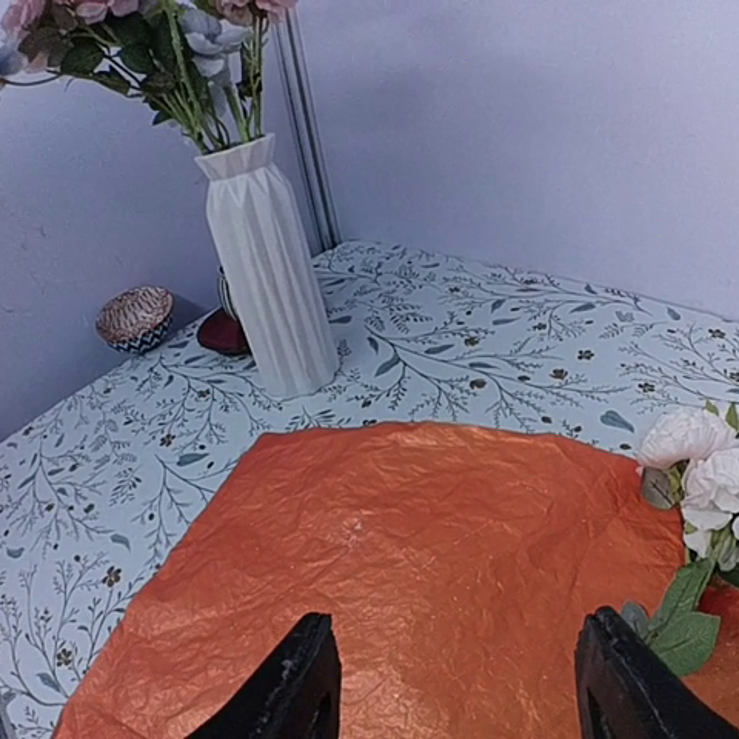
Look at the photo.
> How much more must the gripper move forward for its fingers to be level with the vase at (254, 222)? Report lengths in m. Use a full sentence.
In the gripper's forward direction, the gap from the tips to the vase at (254, 222) measures 0.348 m.
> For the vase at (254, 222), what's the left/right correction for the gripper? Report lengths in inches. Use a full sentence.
To line the gripper up with the vase at (254, 222), it needs to move 6.3 in to the left.
